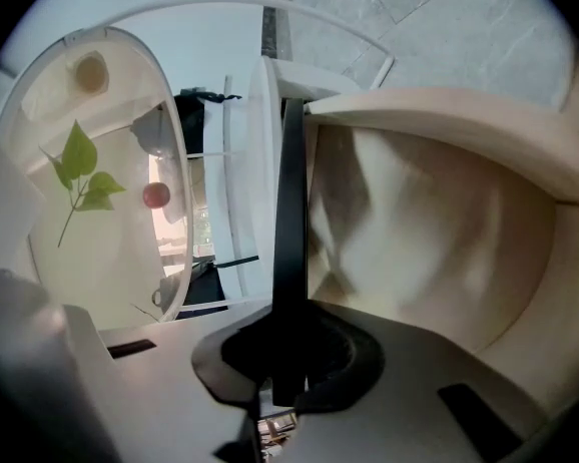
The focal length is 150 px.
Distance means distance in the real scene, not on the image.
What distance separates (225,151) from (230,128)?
124 millimetres

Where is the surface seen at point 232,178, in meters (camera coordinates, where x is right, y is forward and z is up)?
(-0.271, 0.678, 0.250)

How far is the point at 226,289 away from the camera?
0.745 metres

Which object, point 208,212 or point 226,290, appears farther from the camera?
point 226,290

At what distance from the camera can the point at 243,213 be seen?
72.7cm

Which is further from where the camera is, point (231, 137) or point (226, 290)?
point (226, 290)

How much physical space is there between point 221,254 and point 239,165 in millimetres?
438

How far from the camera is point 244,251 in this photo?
0.758 meters

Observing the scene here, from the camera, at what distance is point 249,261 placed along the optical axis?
74.7cm

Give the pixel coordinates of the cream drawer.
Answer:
[419, 227]

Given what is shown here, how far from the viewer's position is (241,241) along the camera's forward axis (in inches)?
29.32

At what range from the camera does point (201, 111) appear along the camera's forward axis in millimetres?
545

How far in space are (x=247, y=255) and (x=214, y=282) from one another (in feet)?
0.747

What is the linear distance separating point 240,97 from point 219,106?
11.8cm

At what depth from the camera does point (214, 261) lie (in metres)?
0.730

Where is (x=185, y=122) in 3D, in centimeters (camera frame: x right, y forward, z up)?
(-47.1, 51.4, 48.4)

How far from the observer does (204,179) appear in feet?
2.042
